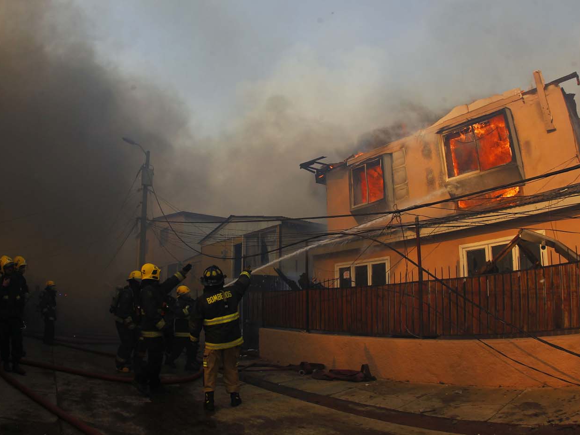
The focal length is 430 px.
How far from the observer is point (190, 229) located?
33.2 metres

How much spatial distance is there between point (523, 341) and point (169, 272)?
94.1 feet

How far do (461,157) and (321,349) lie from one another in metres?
7.99

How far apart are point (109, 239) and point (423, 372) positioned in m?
24.8

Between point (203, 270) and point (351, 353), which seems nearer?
point (351, 353)

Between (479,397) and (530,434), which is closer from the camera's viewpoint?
(530,434)

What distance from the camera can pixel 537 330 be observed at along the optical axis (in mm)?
6278

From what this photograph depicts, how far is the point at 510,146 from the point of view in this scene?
39.8ft

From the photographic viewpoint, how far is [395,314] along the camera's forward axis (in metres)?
7.96

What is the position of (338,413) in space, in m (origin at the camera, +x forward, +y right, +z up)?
(5.51, 0.62, -2.50)

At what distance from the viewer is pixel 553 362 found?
580 cm

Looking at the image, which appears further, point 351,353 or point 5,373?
point 351,353

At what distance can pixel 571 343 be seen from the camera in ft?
18.6

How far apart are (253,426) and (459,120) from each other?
38.4 feet

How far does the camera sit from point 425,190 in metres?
14.3

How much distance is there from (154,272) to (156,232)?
29162 mm

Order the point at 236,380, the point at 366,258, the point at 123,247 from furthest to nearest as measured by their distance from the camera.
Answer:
the point at 123,247
the point at 366,258
the point at 236,380

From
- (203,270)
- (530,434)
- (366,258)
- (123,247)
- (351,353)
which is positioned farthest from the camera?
(123,247)

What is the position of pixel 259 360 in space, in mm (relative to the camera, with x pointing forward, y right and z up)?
(10303, -719, -3388)

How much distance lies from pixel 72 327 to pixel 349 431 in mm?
18578

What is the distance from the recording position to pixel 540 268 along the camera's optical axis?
252 inches

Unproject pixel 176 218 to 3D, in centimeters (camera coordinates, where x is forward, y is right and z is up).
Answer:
(3346, -870, -11)

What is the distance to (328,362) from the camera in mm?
8545
